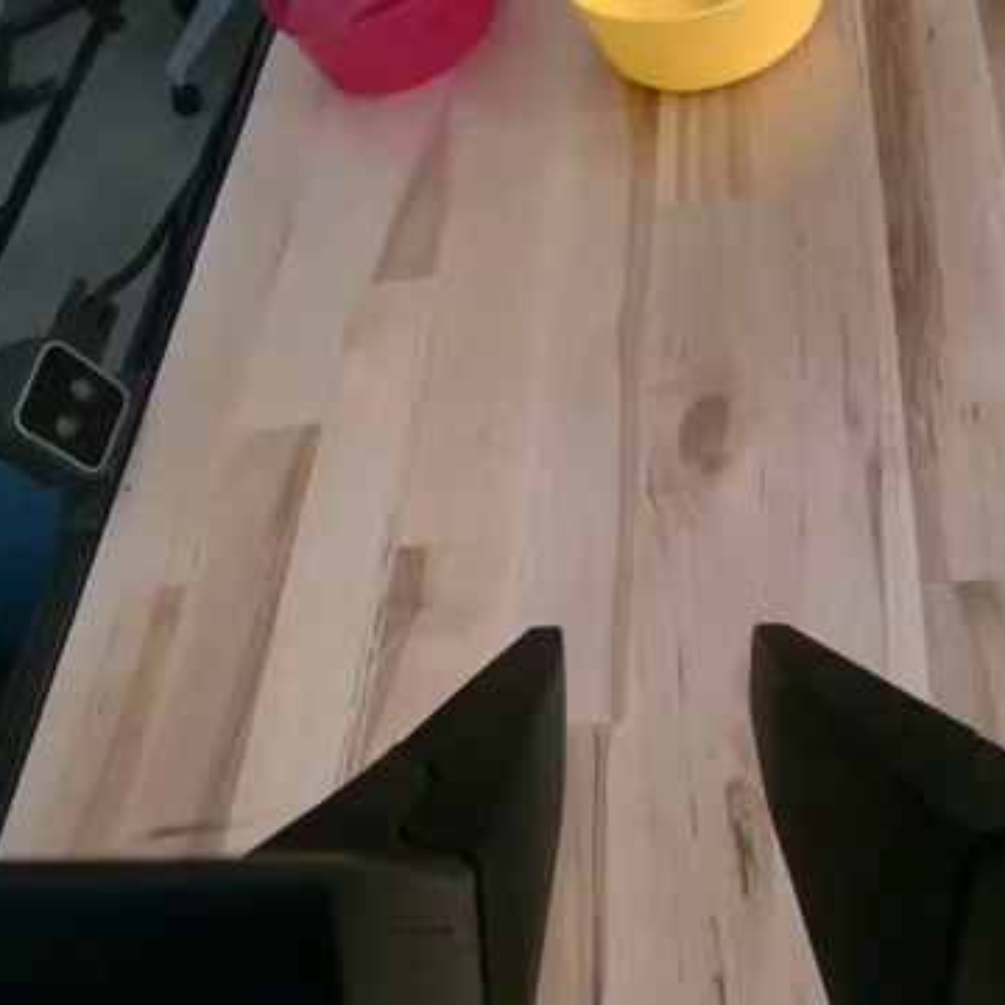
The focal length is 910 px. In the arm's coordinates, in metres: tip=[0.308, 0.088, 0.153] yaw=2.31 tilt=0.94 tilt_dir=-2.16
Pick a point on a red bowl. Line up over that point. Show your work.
Red bowl: at (378, 43)
Where the gripper would land: (818, 876)
Offset right in the picture ~ -0.153 m
Offset up in the picture ~ 0.375 m
Picture right, in the arm's axes = (cos(yaw), sin(yaw)) = (cos(2.31), sin(2.31)) = (-0.674, 0.739)
Picture up, in the arm's axes = (-sin(yaw), cos(yaw)) = (-0.739, -0.674)
Move = offset right * picture right + offset up * picture up = -0.153 * (-0.674, 0.739) + 0.375 * (-0.739, -0.674) = (-0.174, -0.366) m
Goal = tip + move = (0.308, 0.088) + (-0.174, -0.366) = (0.134, -0.278) m
Length of the move = sqrt((-0.174)**2 + (-0.366)**2) = 0.405 m
Lined up before the move (within 0.02 m)? 0.405 >= 0.02, so no
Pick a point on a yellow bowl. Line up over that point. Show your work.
Yellow bowl: at (693, 60)
Where the gripper would land: (818, 876)
Offset right in the picture ~ -0.007 m
Offset up in the picture ~ 0.312 m
Picture right, in the arm's axes = (cos(yaw), sin(yaw)) = (cos(2.31), sin(2.31)) = (-0.674, 0.739)
Picture up, in the arm's axes = (-sin(yaw), cos(yaw)) = (-0.739, -0.674)
Move = offset right * picture right + offset up * picture up = -0.007 * (-0.674, 0.739) + 0.312 * (-0.739, -0.674) = (-0.226, -0.215) m
Goal = tip + move = (0.308, 0.088) + (-0.226, -0.215) = (0.082, -0.127) m
Length of the move = sqrt((-0.226)**2 + (-0.215)**2) = 0.312 m
Lined up before the move (within 0.02 m)? 0.312 >= 0.02, so no
